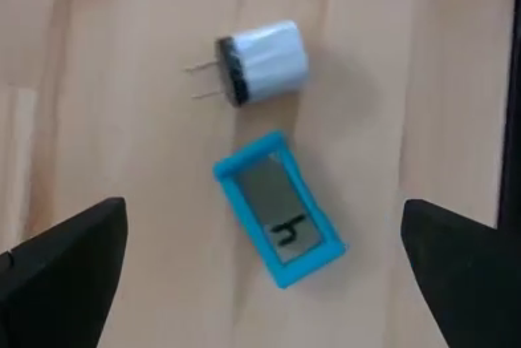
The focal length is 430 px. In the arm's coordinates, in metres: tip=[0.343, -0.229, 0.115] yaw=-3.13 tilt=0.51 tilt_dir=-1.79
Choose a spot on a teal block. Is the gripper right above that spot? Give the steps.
Teal block: pixel (280, 210)
Going straight down, the gripper lands at: (220, 217)
Gap right in the image ≈ 0.026 m
Gap up in the image ≈ 0.003 m
Image right, in the arm's axes = (cos(yaw), sin(yaw)) = (cos(-3.13), sin(-3.13)) = (-1.000, -0.012)
Image up, in the arm's axes = (-sin(yaw), cos(yaw)) = (0.012, -1.000)
Move = gap right × image right + gap up × image up = 0.026 × (-1.000, -0.012) + 0.003 × (0.012, -1.000) = (-0.026, -0.003) m
Goal = tip + move = (0.343, -0.229) + (-0.026, -0.003) = (0.317, -0.232) m
Distance to move = √((-0.026)² + (-0.003)²) = 0.026 m
Lined up (within 0.02 m)? 0.026 ≥ 0.02, so no
